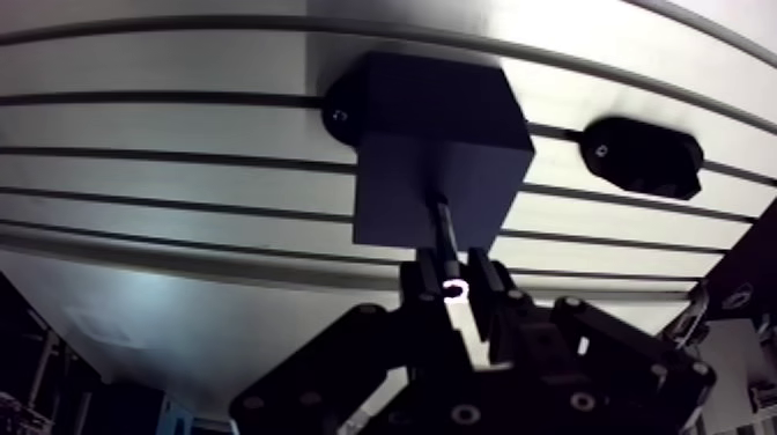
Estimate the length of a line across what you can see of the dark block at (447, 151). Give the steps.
Physical size ≈ 7.5 cm
Opposite edges: (356, 148), (532, 155)
Apparent size = √((532 - 356)² + (155 - 148)²) = 176 px
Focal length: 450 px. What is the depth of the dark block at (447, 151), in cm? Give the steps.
Distance from the camera = focal length × physical size / apparent size = 450 × 7.5 / 176 = 19.2 cm
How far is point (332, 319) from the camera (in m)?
0.422
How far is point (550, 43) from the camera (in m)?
0.210
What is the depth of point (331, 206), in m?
0.314
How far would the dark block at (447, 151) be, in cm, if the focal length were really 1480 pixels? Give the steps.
Distance from the camera = focal length × physical size / apparent size = 1480 × 7.5 / 176 = 63.1 cm
